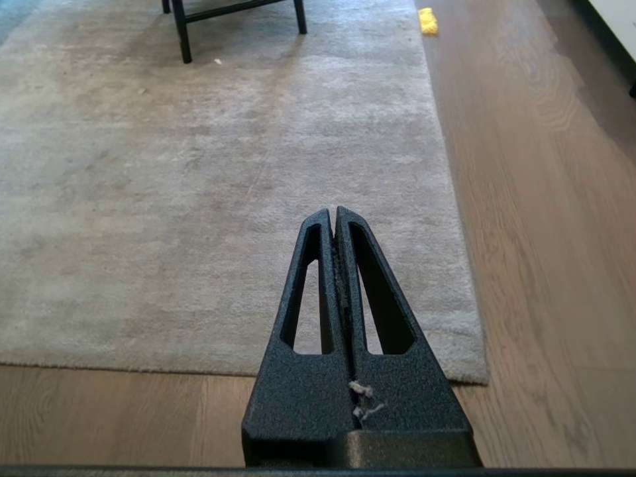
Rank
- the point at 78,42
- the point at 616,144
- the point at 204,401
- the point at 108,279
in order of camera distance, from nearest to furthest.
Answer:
the point at 204,401 < the point at 108,279 < the point at 616,144 < the point at 78,42

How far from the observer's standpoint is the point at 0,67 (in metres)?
1.366

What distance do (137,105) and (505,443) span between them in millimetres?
1204

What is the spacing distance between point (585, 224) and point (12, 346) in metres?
1.175

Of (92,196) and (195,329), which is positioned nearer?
(195,329)

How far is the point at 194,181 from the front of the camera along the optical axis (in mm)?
1023

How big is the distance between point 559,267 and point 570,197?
0.675 feet

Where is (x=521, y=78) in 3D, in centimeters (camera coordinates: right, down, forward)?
(58.3, -46.2, 127.0)

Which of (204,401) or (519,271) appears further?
(519,271)

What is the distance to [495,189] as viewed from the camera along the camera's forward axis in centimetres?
100.0

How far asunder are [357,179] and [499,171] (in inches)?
13.21

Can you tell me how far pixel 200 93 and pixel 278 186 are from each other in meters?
0.460

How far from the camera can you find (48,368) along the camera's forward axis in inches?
29.54

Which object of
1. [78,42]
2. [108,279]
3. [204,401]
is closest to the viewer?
[204,401]

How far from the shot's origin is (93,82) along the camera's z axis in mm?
1297

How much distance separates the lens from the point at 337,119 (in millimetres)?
1158

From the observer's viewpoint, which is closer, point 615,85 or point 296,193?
point 296,193

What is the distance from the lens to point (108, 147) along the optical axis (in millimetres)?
1108

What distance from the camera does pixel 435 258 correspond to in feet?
2.883

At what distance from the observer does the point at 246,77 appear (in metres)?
1.292

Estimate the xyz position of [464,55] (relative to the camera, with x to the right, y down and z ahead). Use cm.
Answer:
(44.6, -56.1, 134.7)

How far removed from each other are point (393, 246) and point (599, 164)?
0.564 meters

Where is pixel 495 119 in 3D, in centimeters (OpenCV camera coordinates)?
(46.3, -31.2, 115.4)
